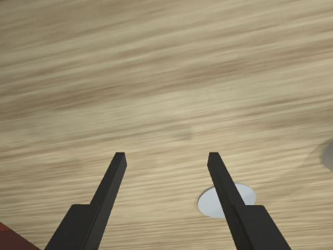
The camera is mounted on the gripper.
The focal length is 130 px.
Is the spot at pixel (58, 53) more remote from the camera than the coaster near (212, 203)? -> Nope.
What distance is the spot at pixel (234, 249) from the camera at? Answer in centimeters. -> Around 34.5 centimeters.
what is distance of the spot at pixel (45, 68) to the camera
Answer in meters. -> It's roughly 0.138 meters from the lens.
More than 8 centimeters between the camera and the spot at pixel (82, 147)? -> Yep.
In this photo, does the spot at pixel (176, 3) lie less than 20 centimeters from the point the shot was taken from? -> Yep.
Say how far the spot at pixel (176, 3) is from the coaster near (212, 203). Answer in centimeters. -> My estimate is 28.7 centimeters.
